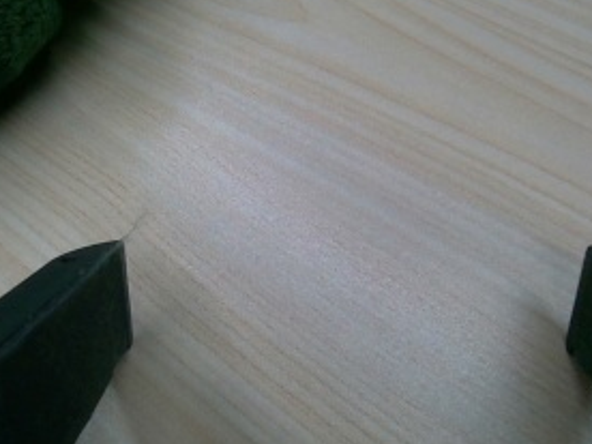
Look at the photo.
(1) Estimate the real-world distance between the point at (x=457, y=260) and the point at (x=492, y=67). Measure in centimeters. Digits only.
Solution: 6.3
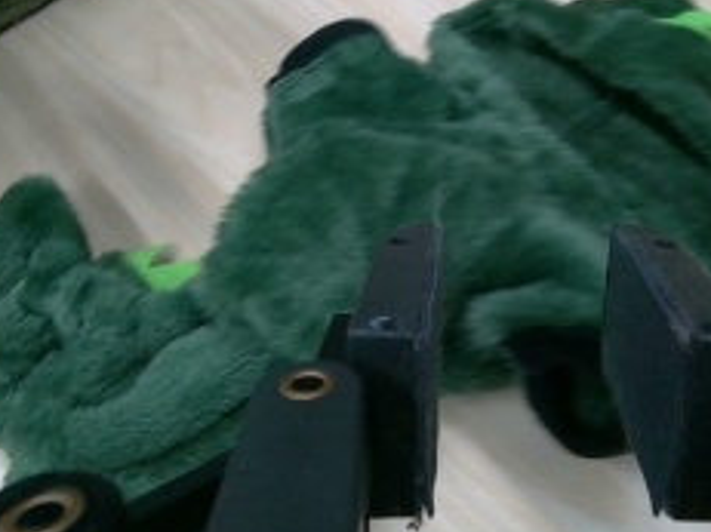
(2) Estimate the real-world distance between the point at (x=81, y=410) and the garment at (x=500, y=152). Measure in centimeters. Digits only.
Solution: 13.3
